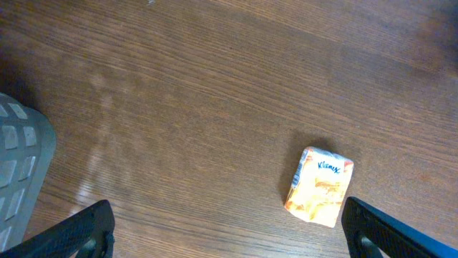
- How far away from the viewer does the grey plastic basket sit? Give it in inches. Roughly is fine. Write numbers in words.
- Eight inches
- Figure out the length of the small orange tissue pack. Give it in inches. Roughly is fine. Write numbers in words.
- Three inches
- Find the true width of the small orange tissue pack. Give it in inches. Roughly is fine. Write numbers in words.
- Two inches
- How far would I have to move to get from the small orange tissue pack at 325,168 to the grey plastic basket at 27,136 in a straight line? Give it in inches. Roughly is fine. Write numbers in words.
- Eleven inches
- From the camera, how far is the small orange tissue pack? Give it in inches. Roughly is fine. Write numbers in words.
- Ten inches
